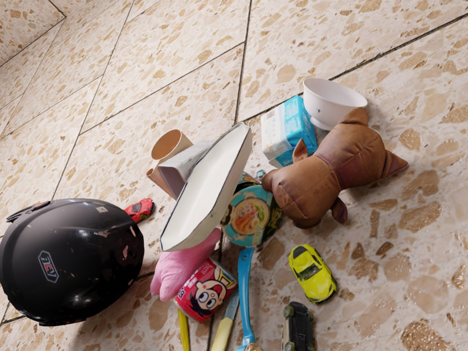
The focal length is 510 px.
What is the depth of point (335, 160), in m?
0.712
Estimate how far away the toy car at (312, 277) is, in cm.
73.8
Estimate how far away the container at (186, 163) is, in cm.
99.2
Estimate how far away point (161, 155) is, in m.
1.017
